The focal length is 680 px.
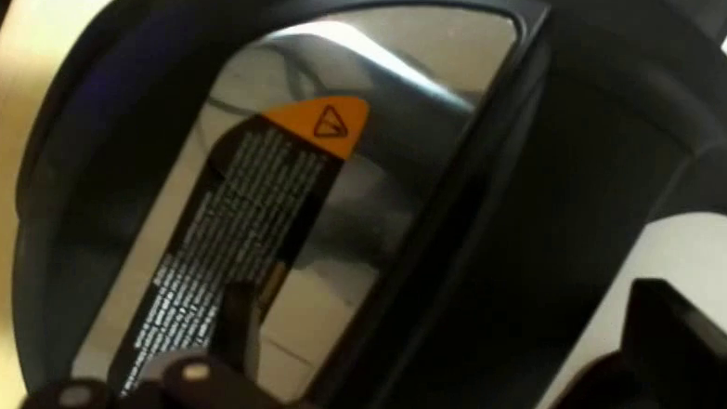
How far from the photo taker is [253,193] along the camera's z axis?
0.638 feet

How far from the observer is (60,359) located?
0.705 feet

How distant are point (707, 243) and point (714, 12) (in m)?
0.068

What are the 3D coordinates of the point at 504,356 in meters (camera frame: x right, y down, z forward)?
(0.037, 0.040, 0.179)

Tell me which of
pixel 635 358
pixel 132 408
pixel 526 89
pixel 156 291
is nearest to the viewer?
pixel 132 408

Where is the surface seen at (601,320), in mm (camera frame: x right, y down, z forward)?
(65, 32, 191)

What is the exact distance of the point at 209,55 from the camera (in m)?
0.187

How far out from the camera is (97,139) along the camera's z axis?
195 millimetres

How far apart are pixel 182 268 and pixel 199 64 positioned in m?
0.060

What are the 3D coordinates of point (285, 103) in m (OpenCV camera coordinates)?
(-0.022, -0.028, 0.189)

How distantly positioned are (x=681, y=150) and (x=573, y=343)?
59mm

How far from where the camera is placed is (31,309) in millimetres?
214

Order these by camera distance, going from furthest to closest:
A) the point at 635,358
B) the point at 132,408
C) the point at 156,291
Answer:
the point at 156,291
the point at 635,358
the point at 132,408

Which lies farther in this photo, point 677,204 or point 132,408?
point 677,204

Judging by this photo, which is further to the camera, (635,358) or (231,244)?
(231,244)

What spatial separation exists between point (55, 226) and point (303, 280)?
7.9 centimetres

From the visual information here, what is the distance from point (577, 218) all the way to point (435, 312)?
0.044 m

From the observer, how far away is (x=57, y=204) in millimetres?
202

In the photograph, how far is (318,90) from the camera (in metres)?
0.188

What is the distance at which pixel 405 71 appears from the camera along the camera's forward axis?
18.7cm

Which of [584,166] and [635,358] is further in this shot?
[584,166]

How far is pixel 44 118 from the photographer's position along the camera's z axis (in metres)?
0.231

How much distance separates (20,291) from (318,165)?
0.364ft
